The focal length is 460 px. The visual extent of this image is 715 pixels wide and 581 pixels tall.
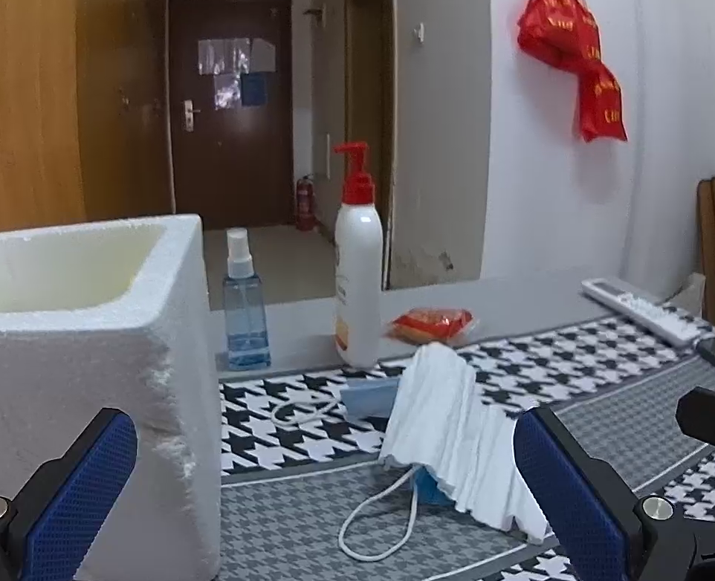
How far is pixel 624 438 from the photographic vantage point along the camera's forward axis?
0.309 metres

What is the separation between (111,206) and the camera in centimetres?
149.6

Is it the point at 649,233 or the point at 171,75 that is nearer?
the point at 649,233

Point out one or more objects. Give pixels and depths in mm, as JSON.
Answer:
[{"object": "white pleated face mask", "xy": [458, 448], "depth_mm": 277}, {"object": "white foam box", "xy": [46, 377], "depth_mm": 135}]

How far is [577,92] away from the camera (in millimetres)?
1396

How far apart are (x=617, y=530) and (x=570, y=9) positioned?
1591 mm

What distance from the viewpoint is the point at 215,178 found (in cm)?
361.3

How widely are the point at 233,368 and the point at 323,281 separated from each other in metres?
2.295

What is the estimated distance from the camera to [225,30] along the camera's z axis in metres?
3.196

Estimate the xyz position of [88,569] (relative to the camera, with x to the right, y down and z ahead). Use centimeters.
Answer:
(-13.8, 14.9, 17.7)

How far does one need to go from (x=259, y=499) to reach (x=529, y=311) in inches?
15.67

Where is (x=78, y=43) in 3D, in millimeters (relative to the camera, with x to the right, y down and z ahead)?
(-807, -726, 1013)

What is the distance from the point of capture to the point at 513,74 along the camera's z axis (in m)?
1.309

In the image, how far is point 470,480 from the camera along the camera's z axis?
27.5 cm

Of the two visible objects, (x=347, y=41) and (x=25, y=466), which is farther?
(x=347, y=41)

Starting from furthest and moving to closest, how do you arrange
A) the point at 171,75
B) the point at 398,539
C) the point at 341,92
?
1. the point at 171,75
2. the point at 341,92
3. the point at 398,539

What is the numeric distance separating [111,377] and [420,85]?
74.60 inches

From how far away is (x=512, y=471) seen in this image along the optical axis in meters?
0.285
